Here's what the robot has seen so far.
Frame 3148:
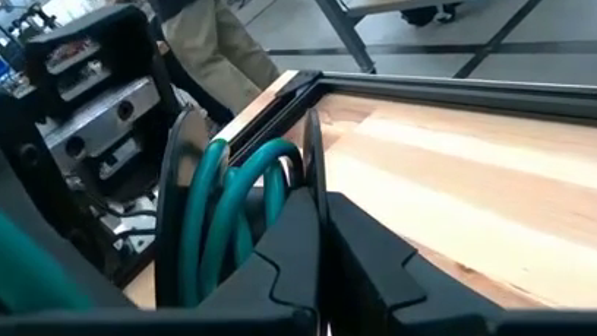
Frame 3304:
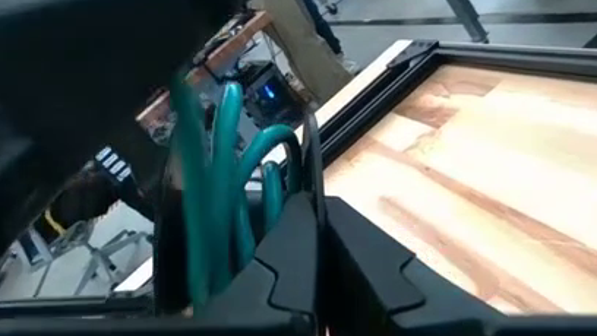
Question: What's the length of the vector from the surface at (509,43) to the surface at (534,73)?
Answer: Around 1846 millimeters

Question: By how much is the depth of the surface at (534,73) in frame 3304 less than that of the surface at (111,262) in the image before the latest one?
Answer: 95 millimeters

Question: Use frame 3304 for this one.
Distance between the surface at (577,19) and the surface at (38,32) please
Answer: Around 2272 millimeters

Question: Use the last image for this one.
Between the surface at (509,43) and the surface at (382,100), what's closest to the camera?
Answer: The surface at (382,100)

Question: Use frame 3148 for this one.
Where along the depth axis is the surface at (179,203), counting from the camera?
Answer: Around 117 millimeters

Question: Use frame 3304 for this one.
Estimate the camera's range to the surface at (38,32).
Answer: Around 58 millimeters

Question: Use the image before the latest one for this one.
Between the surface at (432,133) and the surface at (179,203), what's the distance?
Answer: Around 376 millimeters

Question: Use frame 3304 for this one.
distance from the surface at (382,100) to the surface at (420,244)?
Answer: Around 273 millimeters

